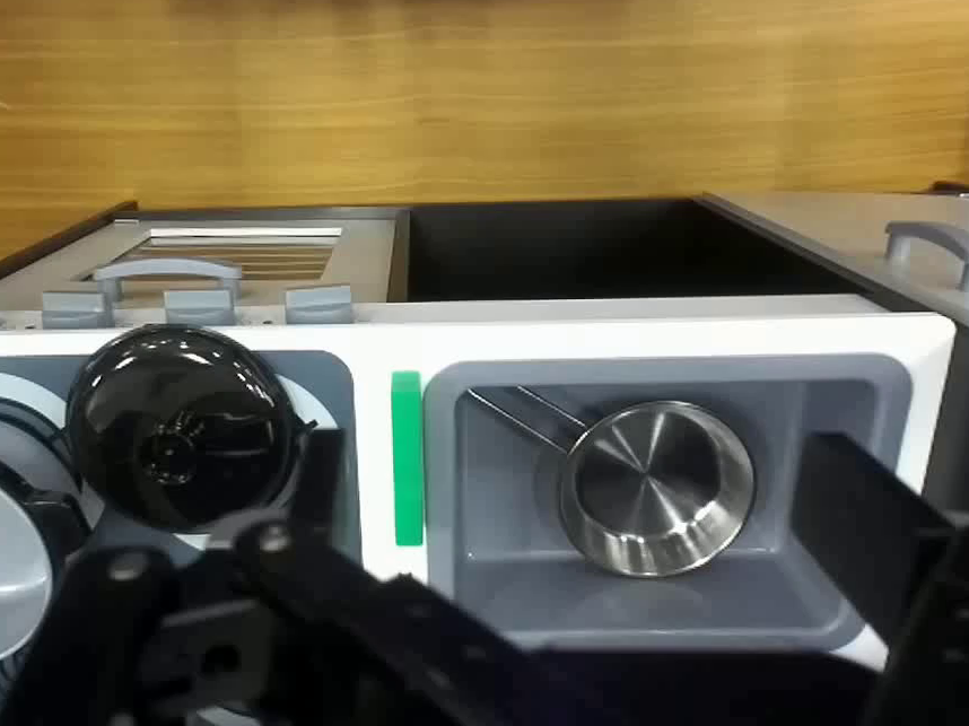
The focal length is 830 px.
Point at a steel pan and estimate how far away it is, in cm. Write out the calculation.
Position in the image: (658, 490)
Edges: (600, 567), (614, 412)
Span in pixels = √((614 − 600)² + (567 − 412)²) = 156 px
Real span ≈ 10.1 cm
Distance from the camera = focal length × real span ÷ span in pixels = 830 × 10.1 ÷ 156 = 53.7 cm
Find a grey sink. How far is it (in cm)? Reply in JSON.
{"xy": [885, 383], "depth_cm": 43.4}
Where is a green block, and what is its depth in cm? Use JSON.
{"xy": [408, 458], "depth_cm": 44.9}
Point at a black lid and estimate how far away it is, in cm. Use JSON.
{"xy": [185, 429], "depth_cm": 43.4}
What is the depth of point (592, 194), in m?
0.922
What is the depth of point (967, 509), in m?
0.424
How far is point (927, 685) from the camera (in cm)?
8.0
